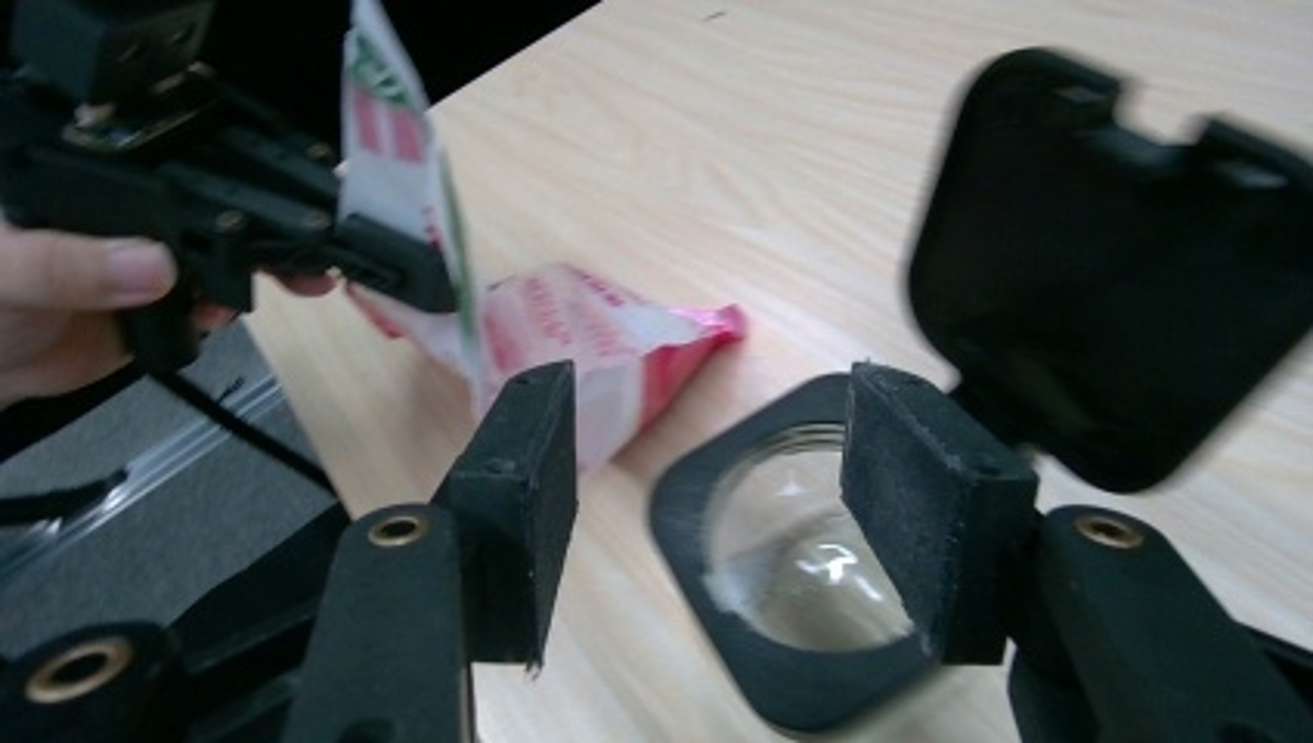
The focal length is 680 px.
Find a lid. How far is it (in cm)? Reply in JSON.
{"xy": [1116, 264], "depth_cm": 11.9}
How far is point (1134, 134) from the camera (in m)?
0.112
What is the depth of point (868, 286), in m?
0.304
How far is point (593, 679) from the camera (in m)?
0.231
